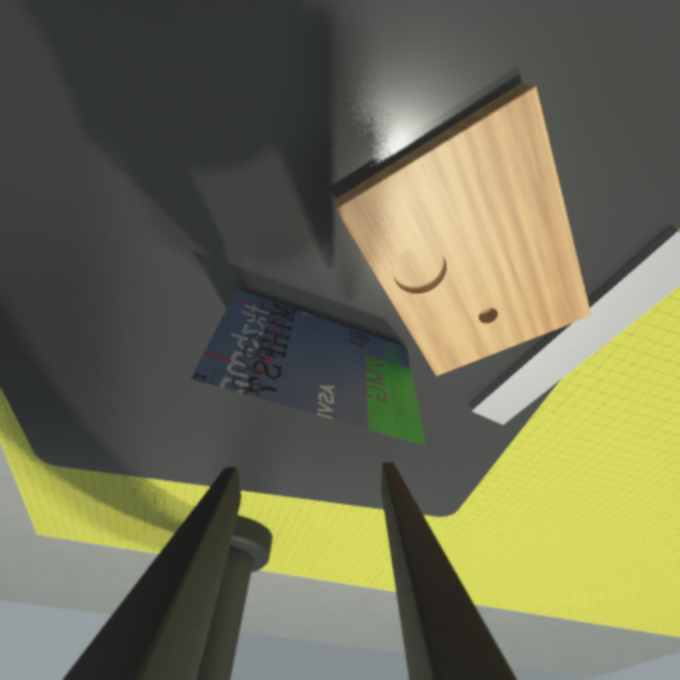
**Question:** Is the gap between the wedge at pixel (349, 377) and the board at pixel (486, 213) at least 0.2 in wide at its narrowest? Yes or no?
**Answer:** Yes

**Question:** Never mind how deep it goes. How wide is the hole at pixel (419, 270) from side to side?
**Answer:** 1.0 in

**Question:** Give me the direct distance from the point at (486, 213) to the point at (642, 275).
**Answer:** 3.8 in

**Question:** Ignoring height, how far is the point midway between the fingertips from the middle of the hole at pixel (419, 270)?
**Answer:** 2.3 in

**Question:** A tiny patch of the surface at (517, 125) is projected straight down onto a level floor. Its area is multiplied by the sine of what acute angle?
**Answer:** 90°

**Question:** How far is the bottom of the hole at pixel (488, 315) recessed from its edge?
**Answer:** 0.3 in

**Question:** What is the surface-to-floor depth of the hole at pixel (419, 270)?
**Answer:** 0.2 in

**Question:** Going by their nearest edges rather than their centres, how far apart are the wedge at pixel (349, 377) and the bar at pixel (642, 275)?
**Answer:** 2.5 in

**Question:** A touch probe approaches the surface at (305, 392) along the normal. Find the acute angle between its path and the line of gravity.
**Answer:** 90°

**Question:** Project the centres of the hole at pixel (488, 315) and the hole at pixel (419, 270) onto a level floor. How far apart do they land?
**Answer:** 1.8 in

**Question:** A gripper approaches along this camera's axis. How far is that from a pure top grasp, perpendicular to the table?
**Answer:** 37°

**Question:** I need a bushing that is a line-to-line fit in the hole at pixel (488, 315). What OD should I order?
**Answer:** 0.4 in

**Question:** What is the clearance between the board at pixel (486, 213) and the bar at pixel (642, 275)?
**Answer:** 0.2 in

